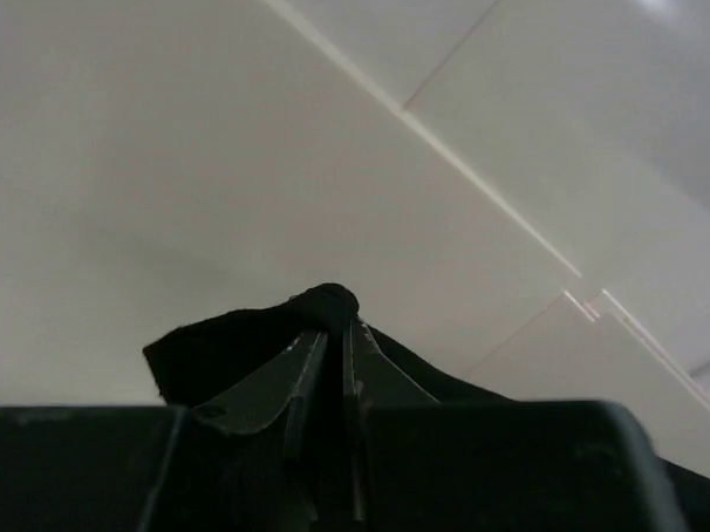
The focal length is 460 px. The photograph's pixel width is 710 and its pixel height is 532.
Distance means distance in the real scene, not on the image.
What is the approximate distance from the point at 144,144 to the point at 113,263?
4.98 inches

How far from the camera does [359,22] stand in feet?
1.250

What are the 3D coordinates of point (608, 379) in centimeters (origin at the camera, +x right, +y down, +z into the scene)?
(42.5, 18.9, 75.8)

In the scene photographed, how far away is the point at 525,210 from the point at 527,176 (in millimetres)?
59

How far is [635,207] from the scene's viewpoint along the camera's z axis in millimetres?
703

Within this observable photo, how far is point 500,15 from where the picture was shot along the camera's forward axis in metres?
0.420

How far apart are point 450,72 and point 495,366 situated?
23.37 inches

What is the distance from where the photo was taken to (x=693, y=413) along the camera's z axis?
0.708 meters

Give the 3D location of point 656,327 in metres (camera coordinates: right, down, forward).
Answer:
(0.723, 0.148, 1.087)

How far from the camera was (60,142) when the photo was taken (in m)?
0.329

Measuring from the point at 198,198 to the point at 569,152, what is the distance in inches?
17.95

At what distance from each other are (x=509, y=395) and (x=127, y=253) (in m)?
0.696

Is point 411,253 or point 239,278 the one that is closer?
point 239,278

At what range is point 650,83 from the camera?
54.8 centimetres

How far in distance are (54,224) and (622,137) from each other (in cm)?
64.6

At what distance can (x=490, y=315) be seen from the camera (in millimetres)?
755

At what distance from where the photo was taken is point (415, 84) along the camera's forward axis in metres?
0.450

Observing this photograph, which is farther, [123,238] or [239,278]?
[239,278]

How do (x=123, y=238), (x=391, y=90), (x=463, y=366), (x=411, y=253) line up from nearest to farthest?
(x=123, y=238), (x=391, y=90), (x=411, y=253), (x=463, y=366)

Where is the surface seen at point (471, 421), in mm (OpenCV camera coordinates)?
(8, 11, 33)

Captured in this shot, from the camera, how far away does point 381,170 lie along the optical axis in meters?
0.461

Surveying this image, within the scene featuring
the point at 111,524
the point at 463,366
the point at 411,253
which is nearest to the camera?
the point at 111,524

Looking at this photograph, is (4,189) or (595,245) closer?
(4,189)
